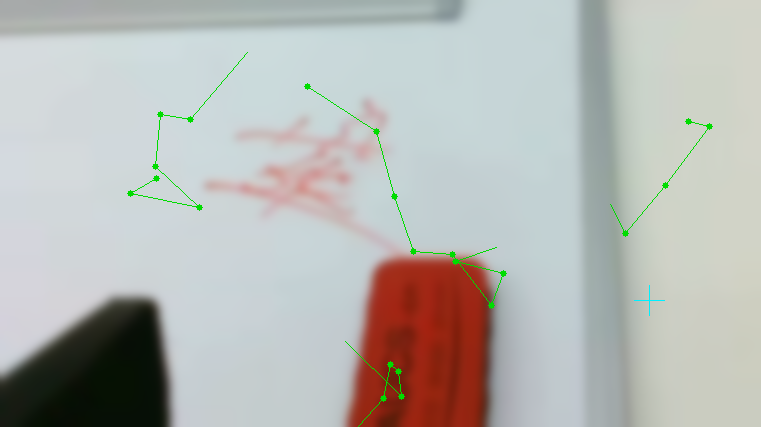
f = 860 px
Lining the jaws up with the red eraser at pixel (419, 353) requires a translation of 2.0 centimetres left and 16.9 centimetres down.
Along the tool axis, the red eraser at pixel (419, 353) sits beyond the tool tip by 21.5 centimetres.
